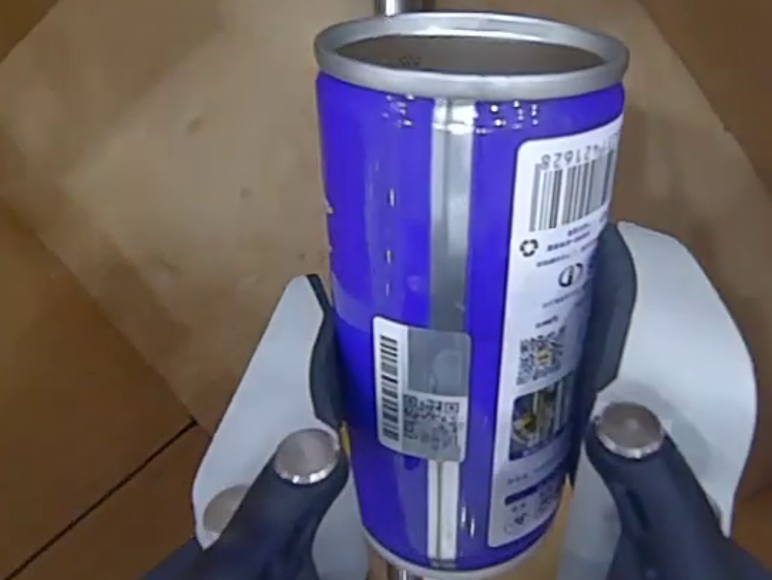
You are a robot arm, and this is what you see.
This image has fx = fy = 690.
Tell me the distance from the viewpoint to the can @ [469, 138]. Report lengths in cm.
8.2
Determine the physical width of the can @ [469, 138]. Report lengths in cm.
3.7
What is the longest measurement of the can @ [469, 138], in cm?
8.9
